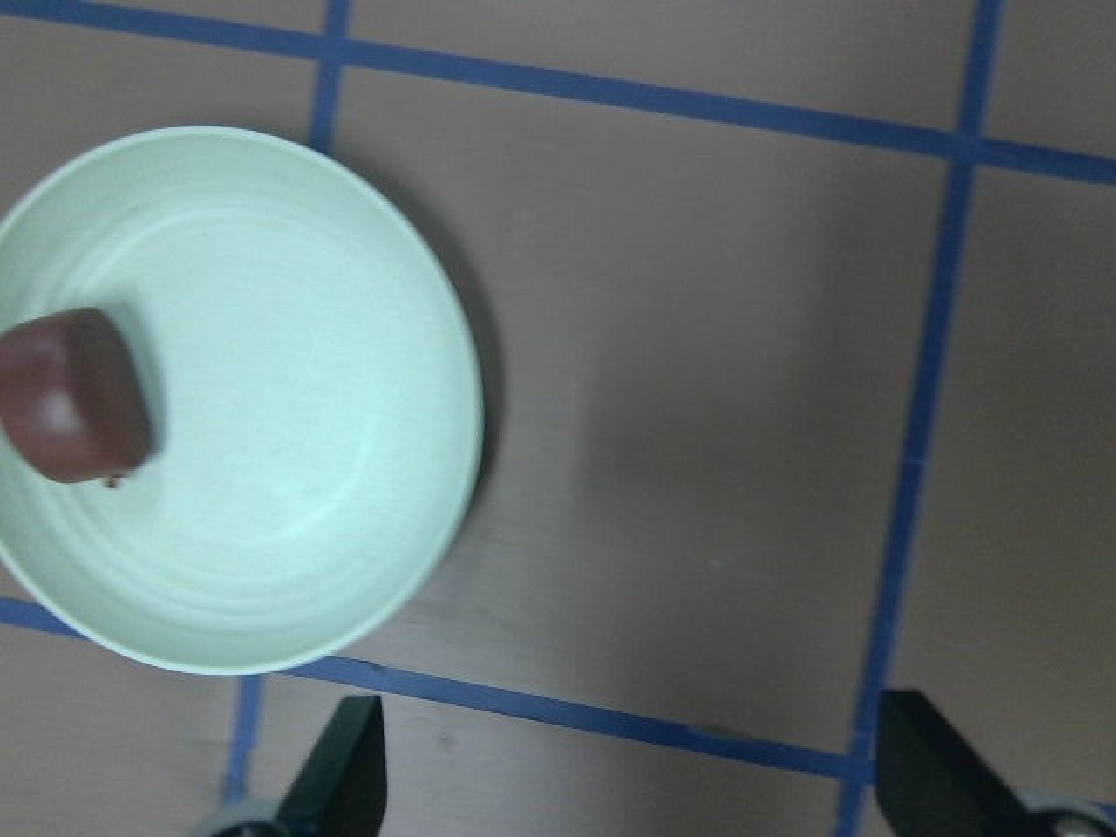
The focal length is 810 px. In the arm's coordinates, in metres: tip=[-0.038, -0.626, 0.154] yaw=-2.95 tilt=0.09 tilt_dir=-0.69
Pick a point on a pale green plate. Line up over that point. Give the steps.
Pale green plate: pixel (288, 318)
Spot straight below the gripper: (617, 553)
Gap right in the image ~ -0.126 m
Gap up in the image ~ 0.093 m
Image right, in the arm's axes = (cos(yaw), sin(yaw)) = (cos(-2.95), sin(-2.95)) = (-0.982, -0.190)
Image up, in the arm's axes = (-sin(yaw), cos(yaw)) = (0.190, -0.982)
Move = gap right * image right + gap up * image up = -0.126 * (-0.982, -0.190) + 0.093 * (0.190, -0.982) = (0.141, -0.067) m
New position = tip + move = (-0.038, -0.626) + (0.141, -0.067) = (0.103, -0.693) m
Length of the move = sqrt(0.141**2 + (-0.067)**2) = 0.156 m
Lined up before the move (within 0.02 m)? 0.156 >= 0.02, so no
